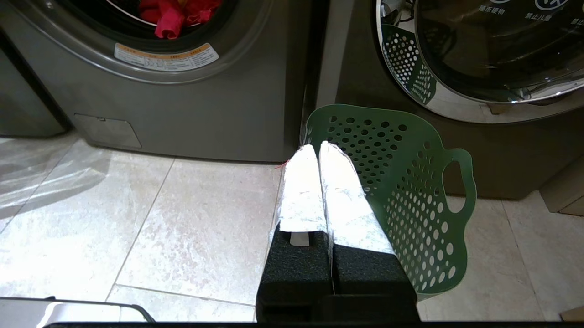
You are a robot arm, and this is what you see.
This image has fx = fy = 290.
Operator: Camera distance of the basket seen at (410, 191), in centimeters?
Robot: 68.9 cm.
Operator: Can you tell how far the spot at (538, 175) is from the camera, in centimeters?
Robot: 78.9 cm.
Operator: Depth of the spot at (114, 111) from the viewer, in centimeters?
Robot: 79.4 cm.
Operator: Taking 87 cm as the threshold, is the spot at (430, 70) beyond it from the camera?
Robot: No.
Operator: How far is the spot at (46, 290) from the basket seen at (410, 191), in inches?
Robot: 34.5 in.
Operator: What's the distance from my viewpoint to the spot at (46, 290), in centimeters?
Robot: 67.7 cm.
